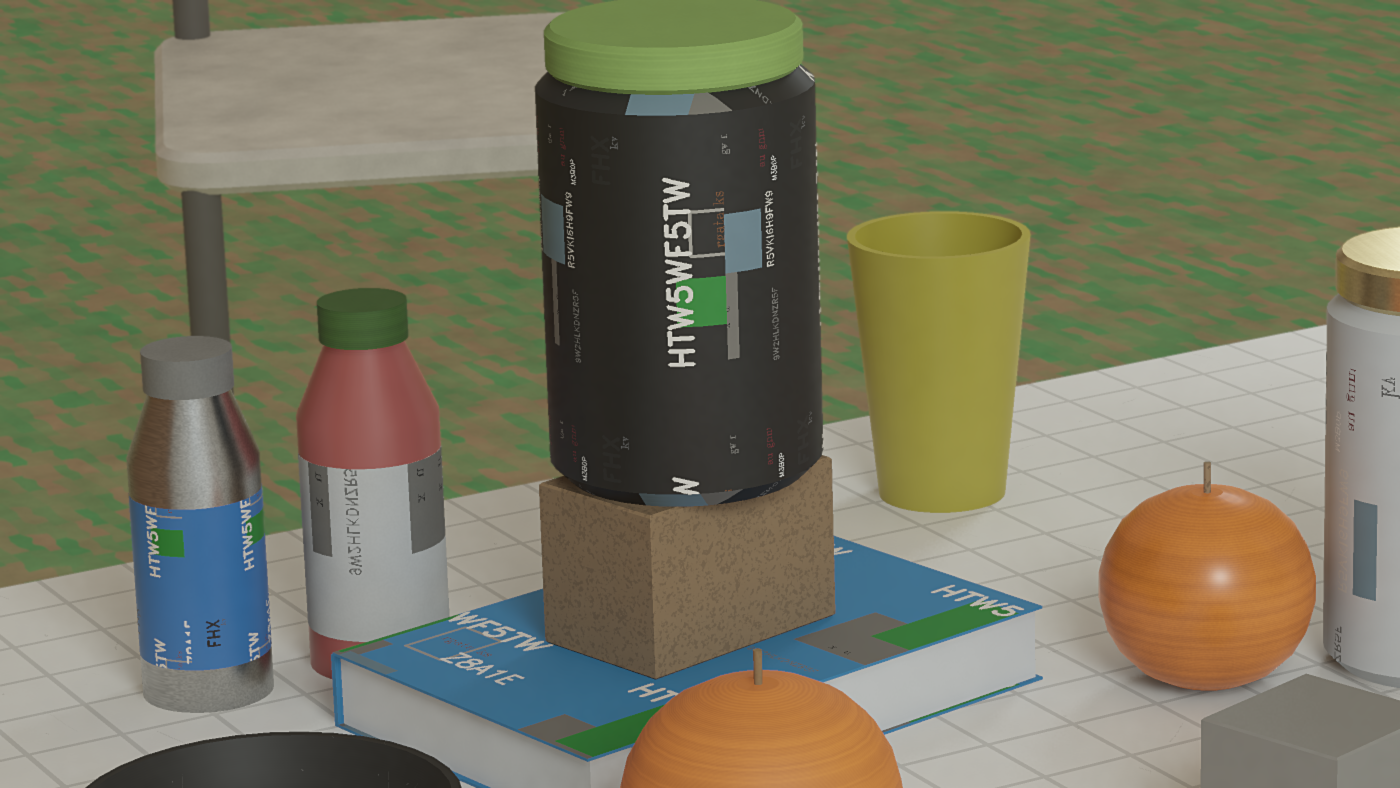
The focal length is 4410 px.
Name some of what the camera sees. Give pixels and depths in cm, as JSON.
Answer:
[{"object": "box", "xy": [684, 573], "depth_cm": 140.0}, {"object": "bottle", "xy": [198, 534], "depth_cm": 144.0}]

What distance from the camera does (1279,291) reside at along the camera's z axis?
4342 millimetres

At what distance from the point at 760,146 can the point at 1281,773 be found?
25.4cm

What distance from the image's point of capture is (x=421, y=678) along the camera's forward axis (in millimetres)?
1409

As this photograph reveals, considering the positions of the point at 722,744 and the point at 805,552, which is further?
the point at 805,552

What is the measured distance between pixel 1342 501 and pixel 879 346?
0.24 metres

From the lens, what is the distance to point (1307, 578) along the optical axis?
4.700ft

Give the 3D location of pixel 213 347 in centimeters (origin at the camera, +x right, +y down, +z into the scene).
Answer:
(-16.0, -1.5, 144.5)

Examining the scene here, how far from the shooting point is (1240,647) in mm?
1420

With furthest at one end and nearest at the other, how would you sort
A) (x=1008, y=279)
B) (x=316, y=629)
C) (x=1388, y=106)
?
1. (x=1388, y=106)
2. (x=1008, y=279)
3. (x=316, y=629)

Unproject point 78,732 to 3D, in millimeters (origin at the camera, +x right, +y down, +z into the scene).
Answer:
(-204, 111, 1444)

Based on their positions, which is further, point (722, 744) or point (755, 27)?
point (755, 27)

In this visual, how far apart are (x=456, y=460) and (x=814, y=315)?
2.51 meters

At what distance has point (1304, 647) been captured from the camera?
1486 mm

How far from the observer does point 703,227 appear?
136.0cm

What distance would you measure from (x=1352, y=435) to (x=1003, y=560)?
19.0 centimetres

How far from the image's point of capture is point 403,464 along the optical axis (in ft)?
4.79

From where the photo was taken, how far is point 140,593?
1.46 m
